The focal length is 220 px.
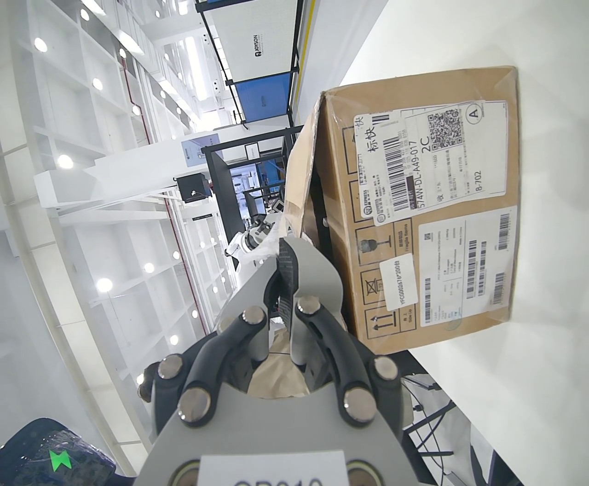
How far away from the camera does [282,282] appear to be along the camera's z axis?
0.11 meters

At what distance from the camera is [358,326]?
8.17 inches

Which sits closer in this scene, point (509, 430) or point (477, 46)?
point (477, 46)

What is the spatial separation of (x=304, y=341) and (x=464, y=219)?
186mm

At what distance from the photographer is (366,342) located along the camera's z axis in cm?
21.0

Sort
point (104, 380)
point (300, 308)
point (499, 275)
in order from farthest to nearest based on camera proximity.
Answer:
point (104, 380) → point (499, 275) → point (300, 308)

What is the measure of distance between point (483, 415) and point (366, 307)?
0.27m

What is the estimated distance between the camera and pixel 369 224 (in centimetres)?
18.0

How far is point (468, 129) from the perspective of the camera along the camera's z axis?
16.5 cm

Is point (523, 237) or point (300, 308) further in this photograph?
point (523, 237)

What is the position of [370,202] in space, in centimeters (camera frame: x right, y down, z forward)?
(6.4, -3.0, 17.5)

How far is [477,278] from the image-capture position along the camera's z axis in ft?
0.66

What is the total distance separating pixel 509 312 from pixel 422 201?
0.16 meters

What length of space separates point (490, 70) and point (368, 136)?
0.12 meters

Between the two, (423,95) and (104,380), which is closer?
(423,95)

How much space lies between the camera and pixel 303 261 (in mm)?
102

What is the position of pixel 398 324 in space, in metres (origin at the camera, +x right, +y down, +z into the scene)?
(0.102, 0.080, 0.208)

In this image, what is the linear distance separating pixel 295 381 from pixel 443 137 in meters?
0.95

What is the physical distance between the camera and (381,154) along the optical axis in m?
0.17

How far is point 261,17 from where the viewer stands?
1946mm

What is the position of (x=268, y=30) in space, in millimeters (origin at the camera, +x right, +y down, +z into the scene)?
(-231, -2159, 2101)

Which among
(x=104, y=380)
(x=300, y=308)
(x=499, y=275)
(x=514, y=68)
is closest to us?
(x=300, y=308)

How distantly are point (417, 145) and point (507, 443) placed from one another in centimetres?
36.5
